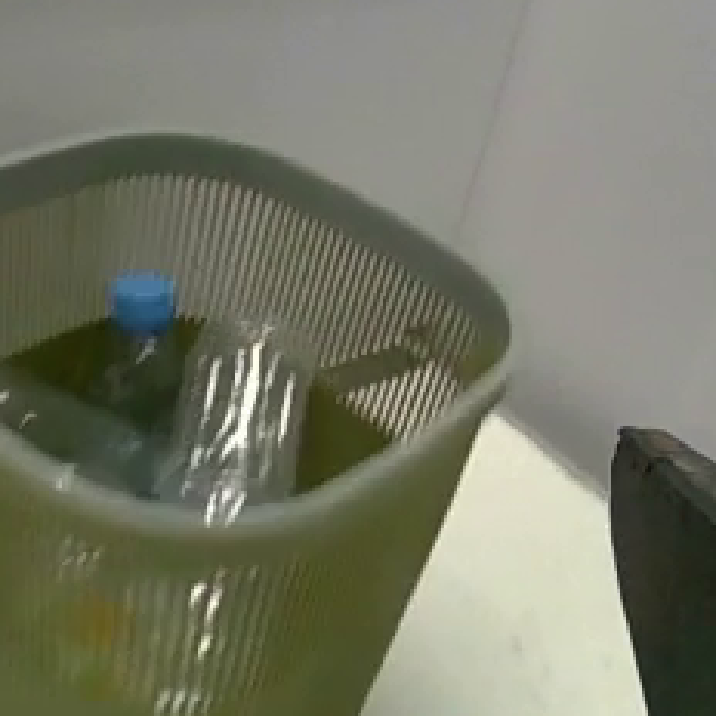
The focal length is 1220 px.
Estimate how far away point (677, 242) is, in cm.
89.7
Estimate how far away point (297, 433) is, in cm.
61.7
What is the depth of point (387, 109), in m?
0.901
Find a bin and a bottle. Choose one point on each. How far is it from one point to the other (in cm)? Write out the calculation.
Bin: pixel (137, 683), depth ≈ 45.4 cm
Bottle: pixel (242, 412), depth ≈ 60.4 cm
Difference in the image plane ≈ 9.6 cm
Depth difference = 60.4 - 45.4 = 15.0 cm
Straight-line distance = √(difference in the image plane² + depth difference²) = √(9.6² + 15.0²) = 17.8 cm
